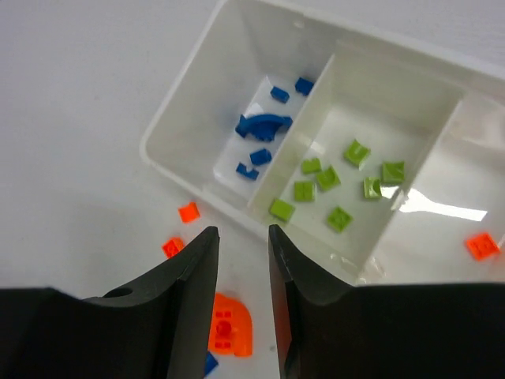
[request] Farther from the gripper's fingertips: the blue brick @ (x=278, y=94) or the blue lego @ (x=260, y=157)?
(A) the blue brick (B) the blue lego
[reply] (A)
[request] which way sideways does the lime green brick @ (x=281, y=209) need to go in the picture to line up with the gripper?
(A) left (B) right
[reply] (A)
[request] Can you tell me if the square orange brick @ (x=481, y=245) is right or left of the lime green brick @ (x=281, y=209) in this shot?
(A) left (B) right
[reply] (B)
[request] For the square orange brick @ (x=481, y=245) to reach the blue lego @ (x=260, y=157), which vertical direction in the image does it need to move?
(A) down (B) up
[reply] (B)
